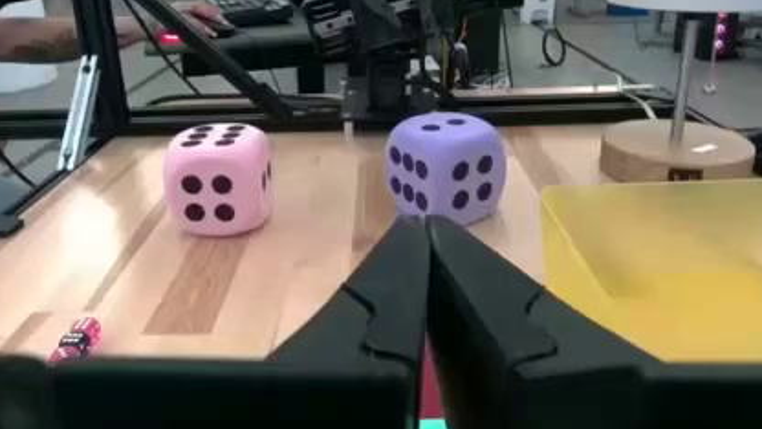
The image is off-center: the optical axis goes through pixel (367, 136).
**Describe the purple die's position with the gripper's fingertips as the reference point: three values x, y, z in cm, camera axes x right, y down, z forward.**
(5.2, -0.5, 37.8)

